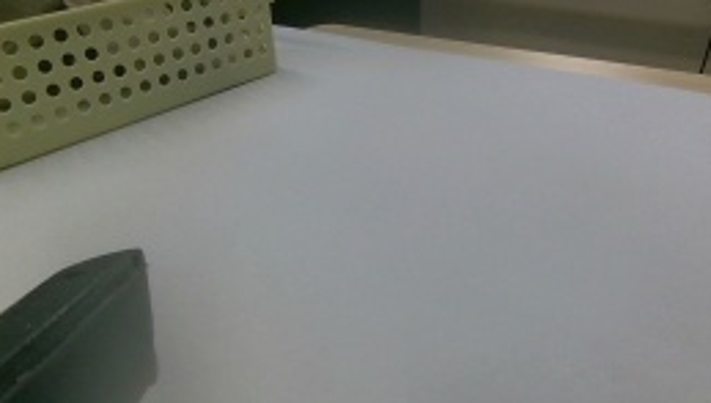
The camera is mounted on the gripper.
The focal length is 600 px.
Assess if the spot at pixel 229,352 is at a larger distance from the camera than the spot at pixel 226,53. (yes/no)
No
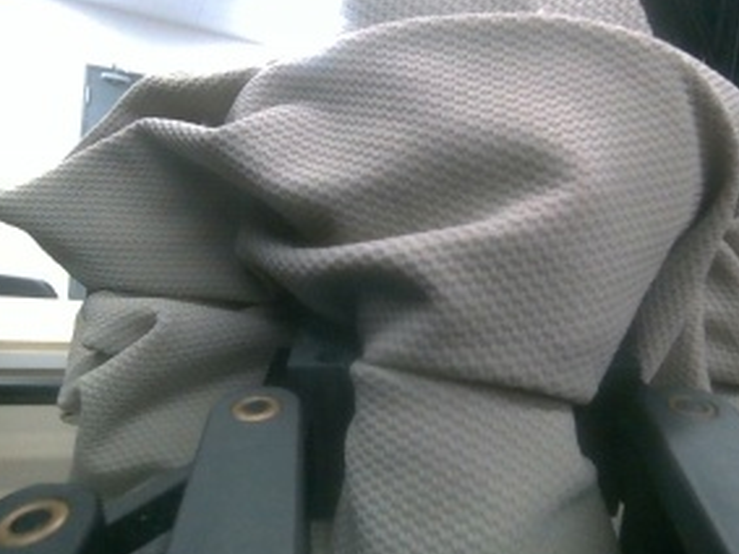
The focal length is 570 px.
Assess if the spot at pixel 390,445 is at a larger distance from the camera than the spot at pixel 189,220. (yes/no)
No
